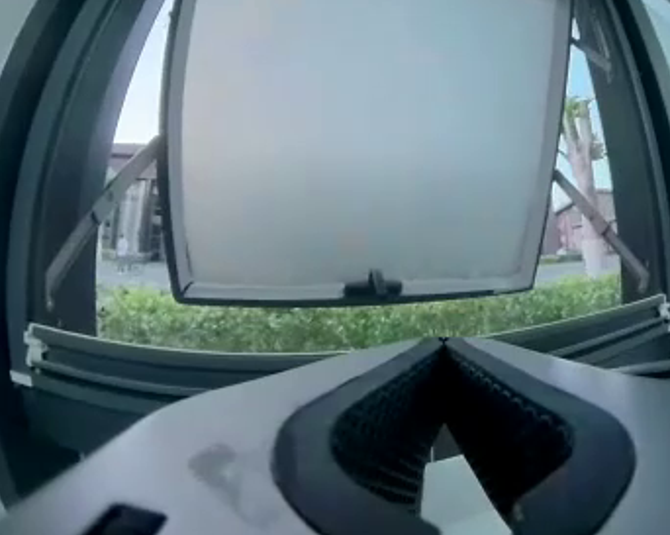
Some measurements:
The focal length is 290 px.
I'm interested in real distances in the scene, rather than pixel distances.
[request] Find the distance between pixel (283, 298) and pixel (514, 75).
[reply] 26.9 inches.
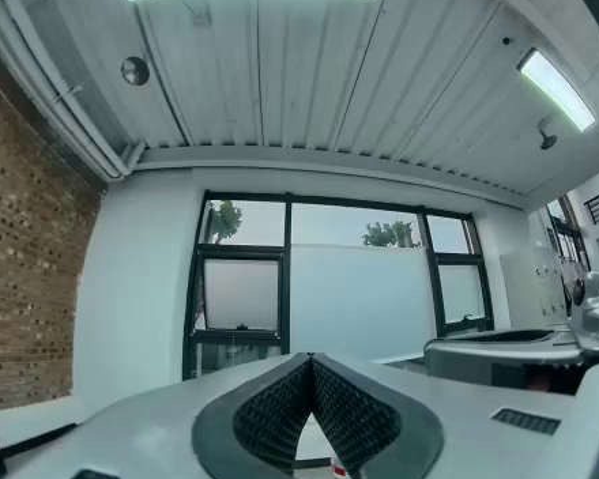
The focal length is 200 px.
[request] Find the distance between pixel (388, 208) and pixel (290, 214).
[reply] 48.8 inches.
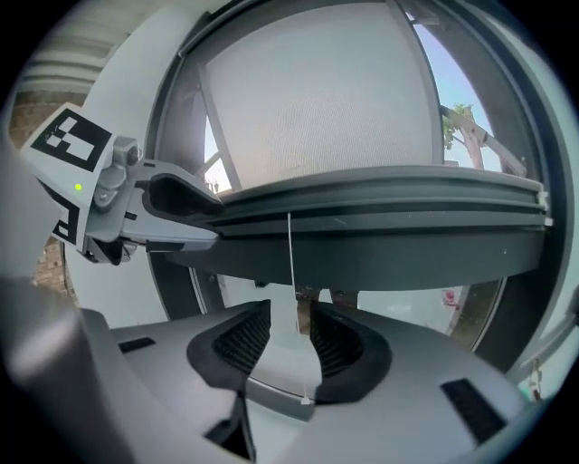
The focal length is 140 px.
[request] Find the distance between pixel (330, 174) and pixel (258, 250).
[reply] 4.9 inches.
